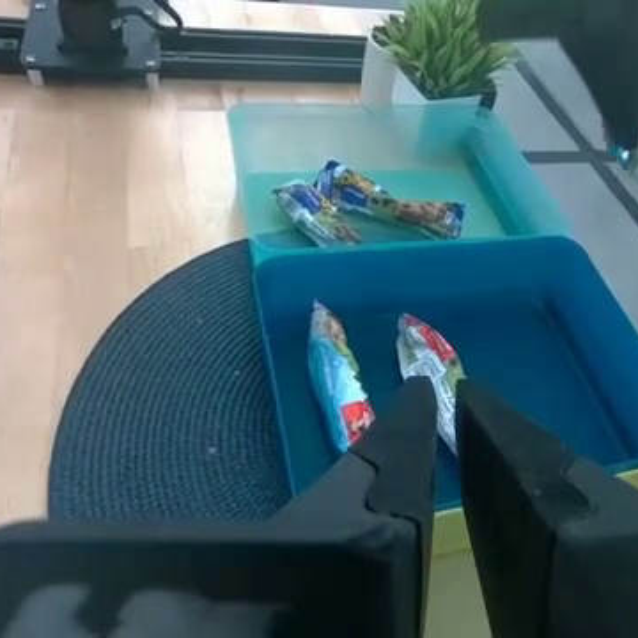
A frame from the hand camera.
Operator: How far laterally do the gripper fingers have to travel to be aligned with the blue tray at pixel (x=509, y=295) (m)?
Robot: right 0.093
Operator: What's the along-axis gap between the gripper tips and the blue tray at pixel (x=509, y=295) (m)?
Robot: 0.374
Operator: Do you know how far the fingertips are from the wrapper at pixel (x=348, y=188) (m)?
Robot: 0.435
